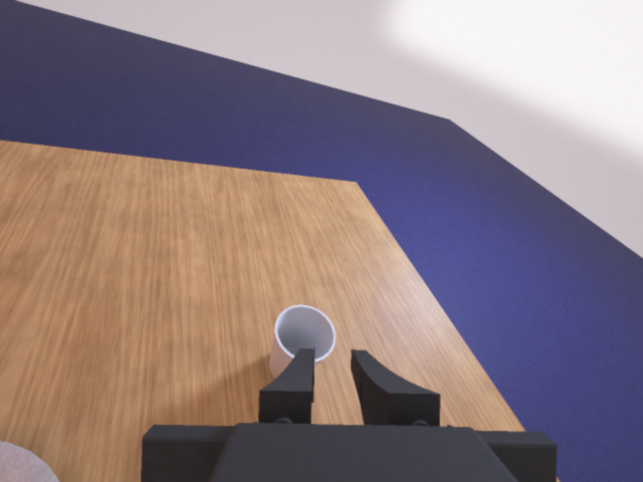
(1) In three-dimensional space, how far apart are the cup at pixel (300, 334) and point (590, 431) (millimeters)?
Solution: 1632
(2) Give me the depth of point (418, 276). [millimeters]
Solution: 649
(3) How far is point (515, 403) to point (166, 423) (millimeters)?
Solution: 1461
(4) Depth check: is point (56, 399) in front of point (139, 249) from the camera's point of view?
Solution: Yes
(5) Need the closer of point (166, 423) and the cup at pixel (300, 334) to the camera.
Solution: point (166, 423)
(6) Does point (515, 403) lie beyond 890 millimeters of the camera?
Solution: Yes
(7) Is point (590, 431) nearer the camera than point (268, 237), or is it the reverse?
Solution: point (268, 237)
